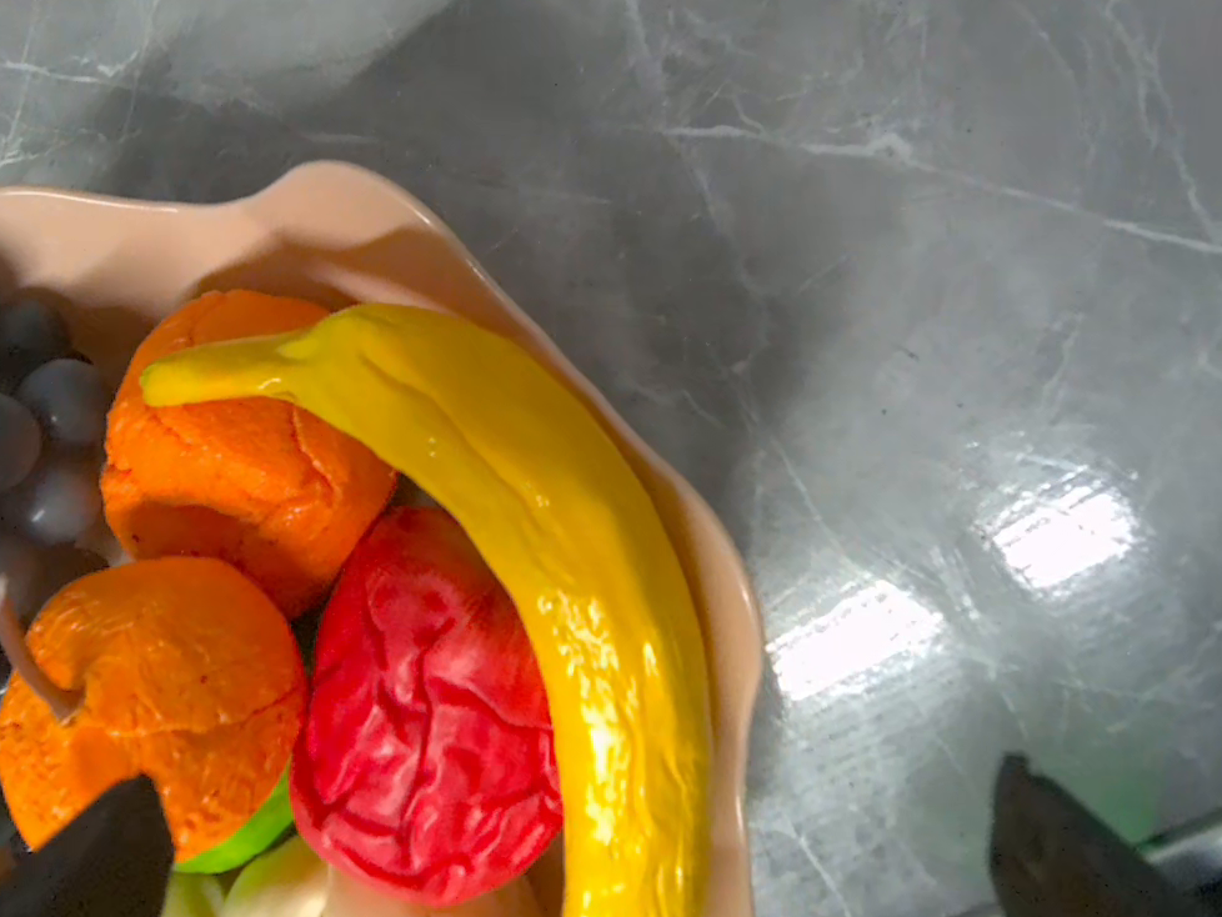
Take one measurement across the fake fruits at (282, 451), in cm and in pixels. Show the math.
True size ≈ 5.8 cm
Endpoints: (120, 387), (391, 495)
Size in the image = √((391 - 120)² + (495 - 387)²) = 292 px
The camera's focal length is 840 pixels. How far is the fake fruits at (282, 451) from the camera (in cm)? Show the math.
Distance from the camera = focal length × true size / size in the image = 840 × 5.8 / 292 = 16.7 cm
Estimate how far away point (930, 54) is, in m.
0.20
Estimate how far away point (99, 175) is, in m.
0.25
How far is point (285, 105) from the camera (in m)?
0.24
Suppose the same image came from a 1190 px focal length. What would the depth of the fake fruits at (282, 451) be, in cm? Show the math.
Distance from the camera = focal length × true size / size in the image = 1190 × 5.8 / 292 = 23.6 cm
